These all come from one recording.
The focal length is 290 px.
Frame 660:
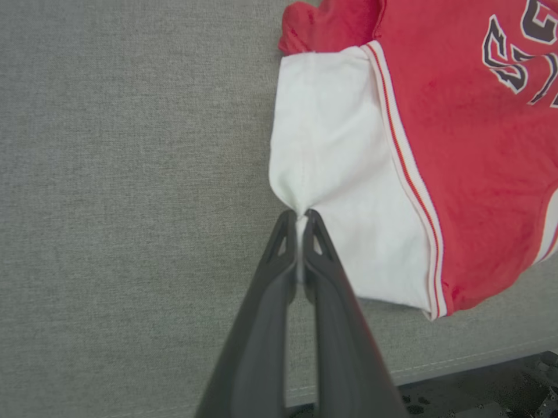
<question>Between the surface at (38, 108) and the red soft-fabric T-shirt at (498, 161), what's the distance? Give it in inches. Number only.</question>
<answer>12</answer>
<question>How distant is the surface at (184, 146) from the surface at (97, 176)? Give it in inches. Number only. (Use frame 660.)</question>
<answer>2</answer>
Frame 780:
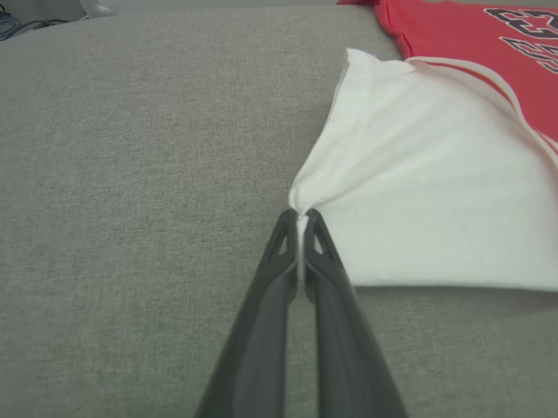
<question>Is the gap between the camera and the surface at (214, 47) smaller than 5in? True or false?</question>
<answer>False</answer>
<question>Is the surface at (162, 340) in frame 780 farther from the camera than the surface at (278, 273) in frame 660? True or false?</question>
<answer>True</answer>
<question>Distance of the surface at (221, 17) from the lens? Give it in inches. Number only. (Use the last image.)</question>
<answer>9</answer>
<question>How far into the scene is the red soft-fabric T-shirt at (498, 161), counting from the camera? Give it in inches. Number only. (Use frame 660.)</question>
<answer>7</answer>
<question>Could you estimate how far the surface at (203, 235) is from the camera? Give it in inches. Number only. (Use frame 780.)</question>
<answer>6</answer>
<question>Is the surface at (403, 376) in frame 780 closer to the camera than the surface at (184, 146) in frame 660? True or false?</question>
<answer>True</answer>
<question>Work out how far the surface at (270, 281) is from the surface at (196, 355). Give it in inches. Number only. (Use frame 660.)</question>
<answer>5</answer>
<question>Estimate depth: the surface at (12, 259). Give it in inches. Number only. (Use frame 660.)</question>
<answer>6</answer>
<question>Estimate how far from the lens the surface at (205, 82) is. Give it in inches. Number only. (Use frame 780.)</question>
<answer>8</answer>
